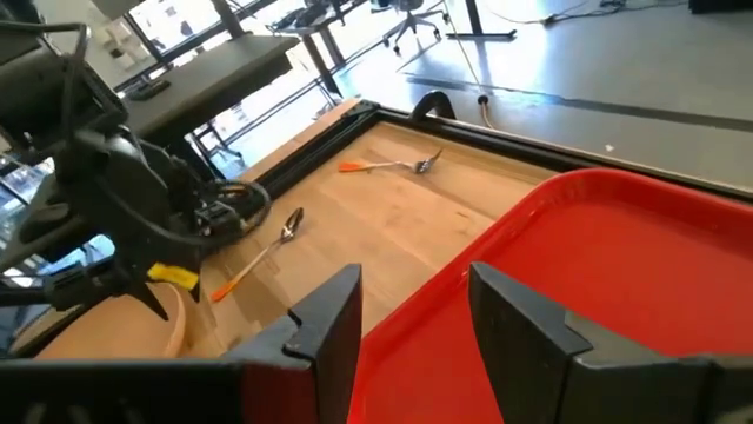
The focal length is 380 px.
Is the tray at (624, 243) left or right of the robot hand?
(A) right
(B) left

A

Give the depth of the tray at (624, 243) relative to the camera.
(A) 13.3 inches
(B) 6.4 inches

A

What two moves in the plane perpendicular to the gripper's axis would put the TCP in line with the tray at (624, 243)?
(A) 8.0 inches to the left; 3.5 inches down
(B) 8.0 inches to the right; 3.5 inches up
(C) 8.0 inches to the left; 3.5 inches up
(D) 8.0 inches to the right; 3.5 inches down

D

